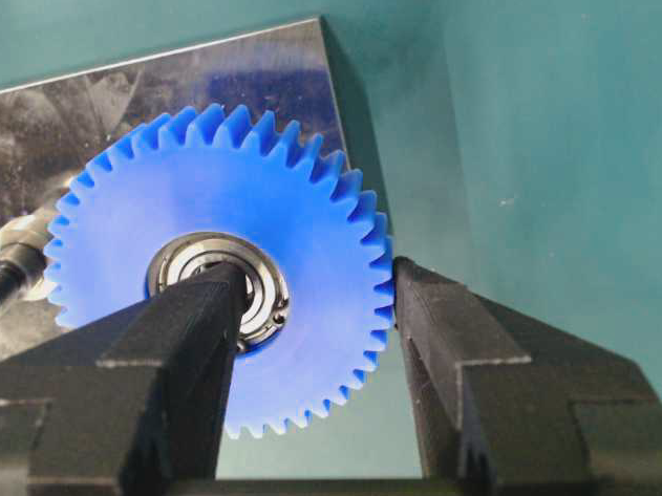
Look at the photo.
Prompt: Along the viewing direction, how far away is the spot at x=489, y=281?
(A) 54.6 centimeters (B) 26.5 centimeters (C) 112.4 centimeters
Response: (B) 26.5 centimeters

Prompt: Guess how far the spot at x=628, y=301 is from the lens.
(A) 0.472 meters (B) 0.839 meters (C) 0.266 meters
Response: (C) 0.266 meters

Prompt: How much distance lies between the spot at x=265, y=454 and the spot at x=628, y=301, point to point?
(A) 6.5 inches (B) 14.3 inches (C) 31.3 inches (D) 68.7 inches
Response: (A) 6.5 inches

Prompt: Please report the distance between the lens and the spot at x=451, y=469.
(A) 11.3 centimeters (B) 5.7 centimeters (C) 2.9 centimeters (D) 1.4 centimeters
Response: (A) 11.3 centimeters

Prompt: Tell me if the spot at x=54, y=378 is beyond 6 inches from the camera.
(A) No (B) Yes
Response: (A) No

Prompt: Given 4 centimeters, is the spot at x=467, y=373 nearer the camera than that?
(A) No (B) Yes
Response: (A) No

